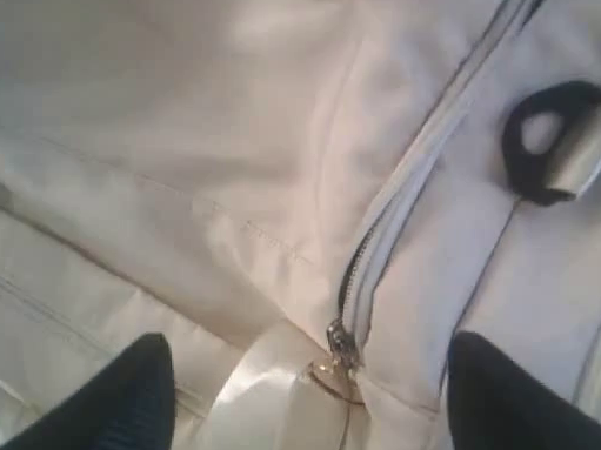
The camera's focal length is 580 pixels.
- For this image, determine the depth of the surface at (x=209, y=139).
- 0.309 m.
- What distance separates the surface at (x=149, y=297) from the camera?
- 0.294 m.
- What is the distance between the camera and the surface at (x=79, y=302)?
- 0.303 m.
